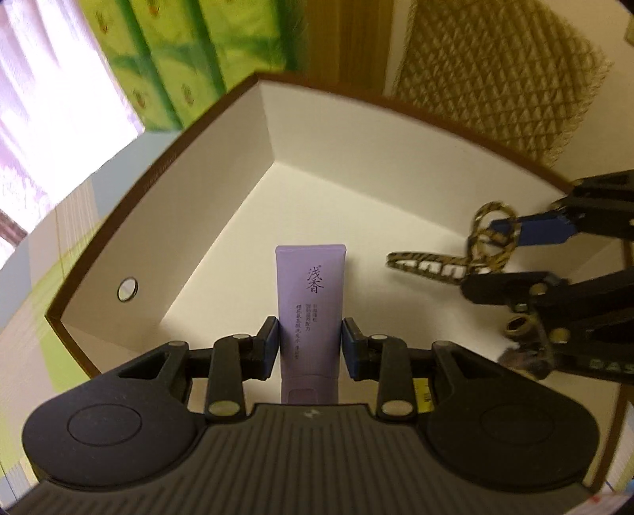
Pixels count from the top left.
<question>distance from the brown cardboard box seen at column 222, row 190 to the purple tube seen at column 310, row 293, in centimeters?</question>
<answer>Around 16.2 cm.</answer>
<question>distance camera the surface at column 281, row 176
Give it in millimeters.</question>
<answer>Around 302 mm.</answer>
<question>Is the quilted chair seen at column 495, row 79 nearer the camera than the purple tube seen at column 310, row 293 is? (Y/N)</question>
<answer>N.</answer>
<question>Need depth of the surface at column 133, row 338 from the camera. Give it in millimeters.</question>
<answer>Around 202 mm.</answer>
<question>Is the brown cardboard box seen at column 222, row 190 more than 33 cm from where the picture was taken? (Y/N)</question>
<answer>N.</answer>
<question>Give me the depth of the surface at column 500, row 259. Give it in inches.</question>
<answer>Around 5.5 in.</answer>
